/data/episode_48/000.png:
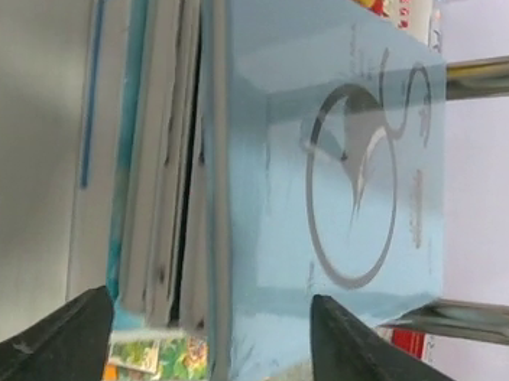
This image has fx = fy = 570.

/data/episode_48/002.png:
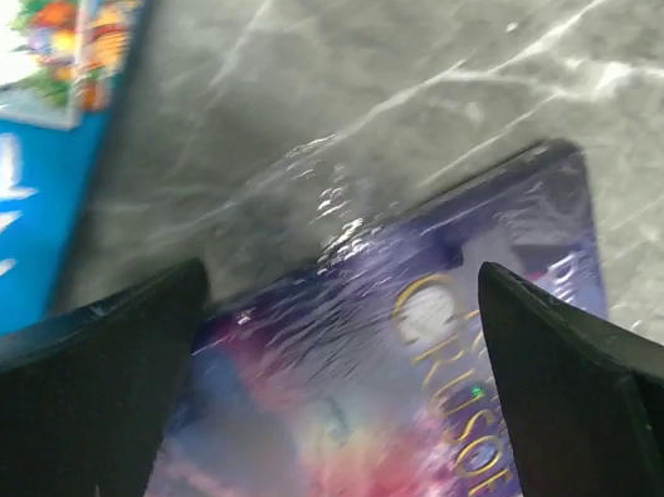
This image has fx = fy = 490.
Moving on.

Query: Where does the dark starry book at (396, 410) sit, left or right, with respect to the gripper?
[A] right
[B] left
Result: A
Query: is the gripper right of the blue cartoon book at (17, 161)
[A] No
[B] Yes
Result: B
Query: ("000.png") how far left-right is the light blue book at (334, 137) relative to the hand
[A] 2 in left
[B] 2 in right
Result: B
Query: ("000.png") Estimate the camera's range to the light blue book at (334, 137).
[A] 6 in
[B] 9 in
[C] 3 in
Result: B
